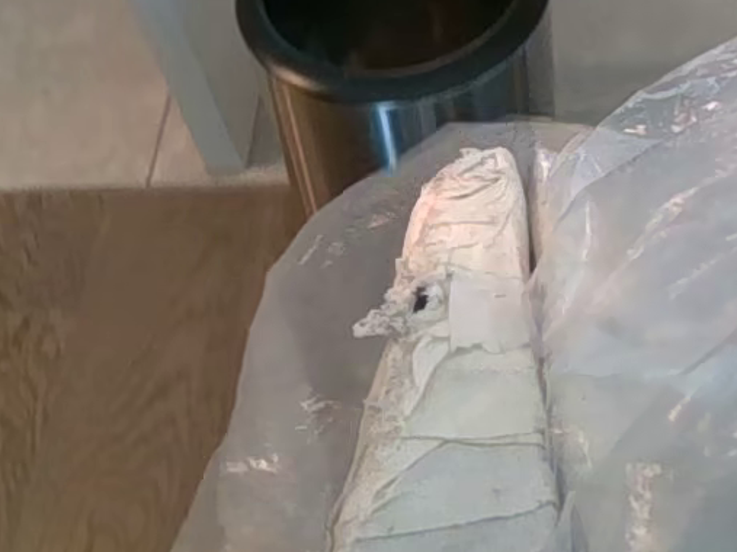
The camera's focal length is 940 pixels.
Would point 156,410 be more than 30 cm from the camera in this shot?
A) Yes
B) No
A)
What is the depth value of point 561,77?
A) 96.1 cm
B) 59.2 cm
A)
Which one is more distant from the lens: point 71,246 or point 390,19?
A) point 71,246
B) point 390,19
A)
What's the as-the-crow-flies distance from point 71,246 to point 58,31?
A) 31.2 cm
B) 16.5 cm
A)
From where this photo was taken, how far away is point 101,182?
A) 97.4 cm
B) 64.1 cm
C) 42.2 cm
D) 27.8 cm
A)
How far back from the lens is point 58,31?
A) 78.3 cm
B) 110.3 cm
B)
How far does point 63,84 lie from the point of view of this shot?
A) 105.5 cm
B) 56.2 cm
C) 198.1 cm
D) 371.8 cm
A)
